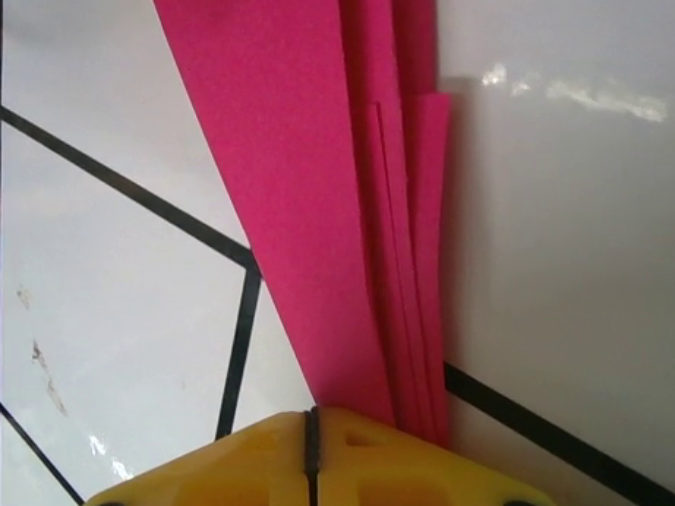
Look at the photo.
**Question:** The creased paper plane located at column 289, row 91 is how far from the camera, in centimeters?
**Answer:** 8.4

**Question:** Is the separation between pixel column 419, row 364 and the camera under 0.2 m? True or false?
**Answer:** true

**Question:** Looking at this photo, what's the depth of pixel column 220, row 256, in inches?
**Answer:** 4.2

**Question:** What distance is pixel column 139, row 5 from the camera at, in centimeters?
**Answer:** 10.7

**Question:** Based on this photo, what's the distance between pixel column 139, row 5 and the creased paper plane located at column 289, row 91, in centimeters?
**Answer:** 4.5

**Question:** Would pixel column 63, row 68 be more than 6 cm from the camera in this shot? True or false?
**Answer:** true

